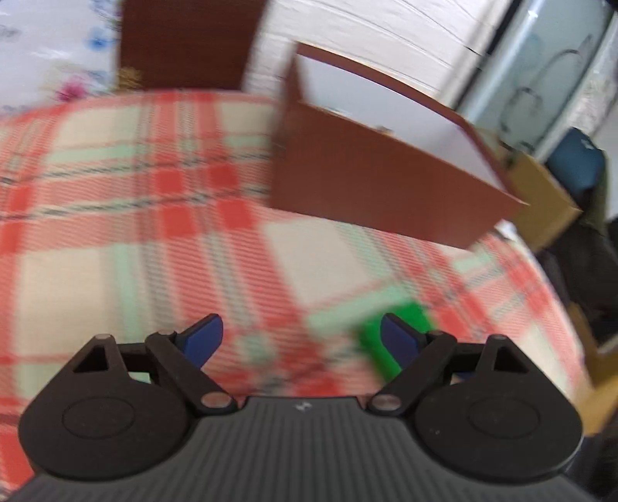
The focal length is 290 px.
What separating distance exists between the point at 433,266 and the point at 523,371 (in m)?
0.233

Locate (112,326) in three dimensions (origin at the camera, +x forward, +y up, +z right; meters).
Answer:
(0.145, -0.047, -0.115)

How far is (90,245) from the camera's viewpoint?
0.171 meters

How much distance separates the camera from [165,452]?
41 mm

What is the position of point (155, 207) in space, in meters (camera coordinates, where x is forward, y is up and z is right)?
(0.212, 0.035, -0.117)

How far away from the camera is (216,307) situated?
181 mm

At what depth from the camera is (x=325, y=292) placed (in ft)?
0.711

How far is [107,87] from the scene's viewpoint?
287mm

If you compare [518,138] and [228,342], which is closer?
[228,342]

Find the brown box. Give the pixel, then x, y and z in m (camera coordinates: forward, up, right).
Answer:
[378, 193], at (0.242, 0.049, 0.068)

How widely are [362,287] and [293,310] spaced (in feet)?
0.215

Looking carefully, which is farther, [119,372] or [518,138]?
[518,138]

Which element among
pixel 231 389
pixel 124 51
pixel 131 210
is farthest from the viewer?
pixel 124 51

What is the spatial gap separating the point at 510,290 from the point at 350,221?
248mm

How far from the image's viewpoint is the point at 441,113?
0.357 meters

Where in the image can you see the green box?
(413, 316)

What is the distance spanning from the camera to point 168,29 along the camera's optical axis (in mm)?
267

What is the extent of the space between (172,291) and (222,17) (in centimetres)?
36.2

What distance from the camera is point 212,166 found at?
0.261m
